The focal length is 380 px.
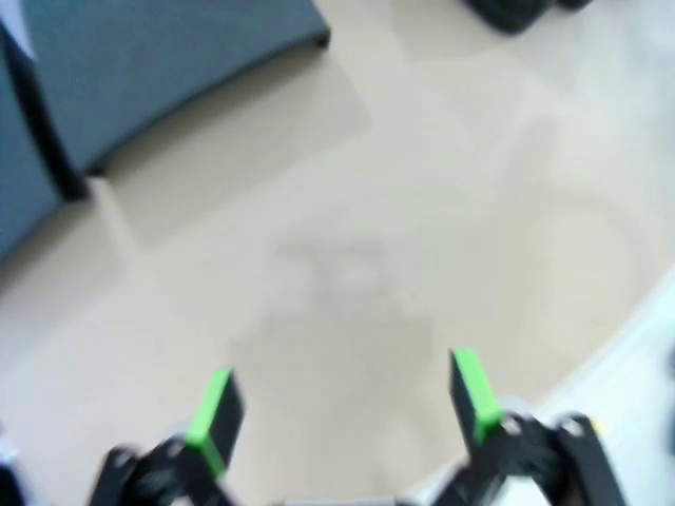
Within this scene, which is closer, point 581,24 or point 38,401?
point 38,401

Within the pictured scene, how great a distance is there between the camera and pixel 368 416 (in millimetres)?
294

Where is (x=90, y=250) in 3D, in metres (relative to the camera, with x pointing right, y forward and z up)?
(-0.218, 0.290, 0.008)

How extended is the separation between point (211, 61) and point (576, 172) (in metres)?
0.32

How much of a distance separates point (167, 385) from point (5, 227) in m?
0.19

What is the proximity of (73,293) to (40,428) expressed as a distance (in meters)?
0.16

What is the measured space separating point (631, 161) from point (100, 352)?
0.54m

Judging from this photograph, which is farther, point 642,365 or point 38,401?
point 642,365

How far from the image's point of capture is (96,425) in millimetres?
284

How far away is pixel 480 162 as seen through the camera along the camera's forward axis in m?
0.30

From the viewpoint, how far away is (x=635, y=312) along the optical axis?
0.993 feet

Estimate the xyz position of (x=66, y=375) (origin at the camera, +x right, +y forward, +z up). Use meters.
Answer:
(-0.254, 0.285, -0.109)

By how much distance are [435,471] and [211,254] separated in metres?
0.27

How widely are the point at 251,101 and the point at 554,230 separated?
0.28 metres

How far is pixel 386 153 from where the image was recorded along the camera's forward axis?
298 mm

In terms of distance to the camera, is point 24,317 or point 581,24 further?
point 581,24

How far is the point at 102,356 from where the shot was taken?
287mm

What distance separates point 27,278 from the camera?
28.6 centimetres

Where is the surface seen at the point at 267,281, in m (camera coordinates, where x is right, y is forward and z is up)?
(-0.055, 0.294, -0.017)

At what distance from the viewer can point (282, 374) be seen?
29.2cm

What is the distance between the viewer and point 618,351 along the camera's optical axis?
11.91 inches
